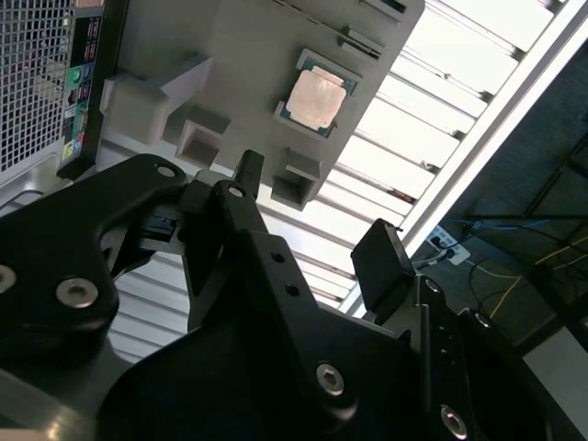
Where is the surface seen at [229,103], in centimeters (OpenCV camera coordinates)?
(-5.8, -10.6, 33.2)

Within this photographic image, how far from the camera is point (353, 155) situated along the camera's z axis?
0.36 m

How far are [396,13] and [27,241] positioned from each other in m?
0.29

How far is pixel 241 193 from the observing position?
0.12 m

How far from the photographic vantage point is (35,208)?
7.1cm

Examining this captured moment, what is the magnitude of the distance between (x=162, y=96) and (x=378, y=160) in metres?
0.23

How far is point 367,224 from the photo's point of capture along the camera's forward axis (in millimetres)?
404

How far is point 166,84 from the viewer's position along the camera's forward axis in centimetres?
22.0

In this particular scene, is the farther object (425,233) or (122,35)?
(425,233)

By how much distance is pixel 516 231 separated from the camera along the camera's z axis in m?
1.33

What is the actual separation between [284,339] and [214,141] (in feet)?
1.02

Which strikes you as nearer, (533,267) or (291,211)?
(291,211)

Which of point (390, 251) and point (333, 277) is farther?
point (333, 277)

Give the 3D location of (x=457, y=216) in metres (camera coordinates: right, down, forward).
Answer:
(0.606, -0.008, 1.327)

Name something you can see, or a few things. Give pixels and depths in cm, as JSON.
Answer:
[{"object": "cpu", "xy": [317, 99], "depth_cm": 31.4}]

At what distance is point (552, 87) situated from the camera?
1095 mm

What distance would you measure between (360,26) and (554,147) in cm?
121.3

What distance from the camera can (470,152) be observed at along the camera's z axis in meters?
0.35
